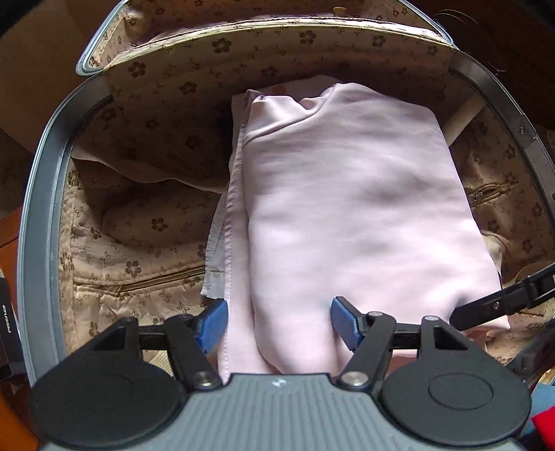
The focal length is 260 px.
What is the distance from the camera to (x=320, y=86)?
0.21 meters

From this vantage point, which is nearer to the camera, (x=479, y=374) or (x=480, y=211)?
(x=479, y=374)

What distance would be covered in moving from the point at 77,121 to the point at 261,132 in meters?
0.18

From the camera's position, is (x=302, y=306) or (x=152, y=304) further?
(x=152, y=304)

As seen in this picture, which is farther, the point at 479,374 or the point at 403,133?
the point at 403,133

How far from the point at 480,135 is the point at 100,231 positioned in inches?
18.01

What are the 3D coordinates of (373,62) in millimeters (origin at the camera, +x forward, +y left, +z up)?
(214, -99, 190)

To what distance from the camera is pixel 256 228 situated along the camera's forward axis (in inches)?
6.68

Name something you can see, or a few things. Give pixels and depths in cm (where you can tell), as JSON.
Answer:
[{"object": "black box", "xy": [6, 312]}, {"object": "suitcase lid", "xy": [277, 30], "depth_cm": 17.0}, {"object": "folded pale pink garment", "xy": [353, 208], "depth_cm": 17.3}, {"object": "open suitcase", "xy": [37, 194]}]

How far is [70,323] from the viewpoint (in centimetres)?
14.1

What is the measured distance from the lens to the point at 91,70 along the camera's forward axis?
167 millimetres

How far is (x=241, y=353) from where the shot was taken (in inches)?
5.85

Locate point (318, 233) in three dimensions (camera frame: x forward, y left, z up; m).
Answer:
(0.167, -0.025, 0.004)

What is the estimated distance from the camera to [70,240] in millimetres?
164

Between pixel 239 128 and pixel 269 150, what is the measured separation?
0.06 metres

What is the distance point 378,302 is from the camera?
156 millimetres

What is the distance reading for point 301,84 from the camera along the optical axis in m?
0.21

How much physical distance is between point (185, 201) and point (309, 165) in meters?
0.12
